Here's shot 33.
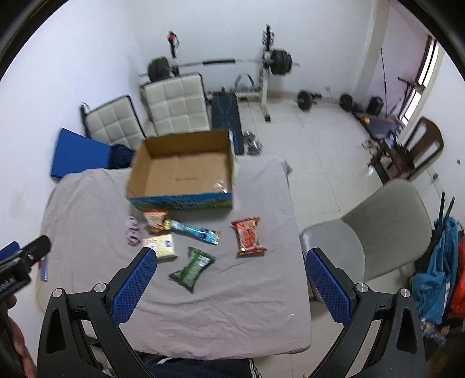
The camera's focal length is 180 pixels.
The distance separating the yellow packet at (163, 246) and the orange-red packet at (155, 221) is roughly 82 mm.
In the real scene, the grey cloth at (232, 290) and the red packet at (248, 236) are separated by 158 mm, point to point.
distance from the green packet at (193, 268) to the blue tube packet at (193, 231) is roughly 106 mm
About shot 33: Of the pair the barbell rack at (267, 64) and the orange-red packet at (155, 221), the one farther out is the barbell rack.
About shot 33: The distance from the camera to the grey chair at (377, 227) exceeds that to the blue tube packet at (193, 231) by 110 mm.
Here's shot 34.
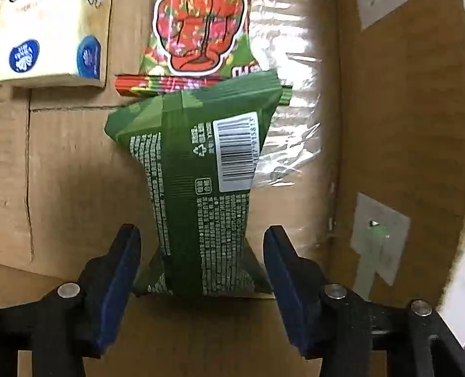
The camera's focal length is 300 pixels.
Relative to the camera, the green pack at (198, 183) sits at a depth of 116 mm.
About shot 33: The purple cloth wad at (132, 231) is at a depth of 503 mm.
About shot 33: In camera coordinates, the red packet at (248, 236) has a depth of 493 mm.
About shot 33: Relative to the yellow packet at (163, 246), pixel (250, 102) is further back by 1472 mm.
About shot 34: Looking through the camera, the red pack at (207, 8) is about 120 mm away.
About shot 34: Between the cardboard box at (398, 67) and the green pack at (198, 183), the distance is 93 mm.
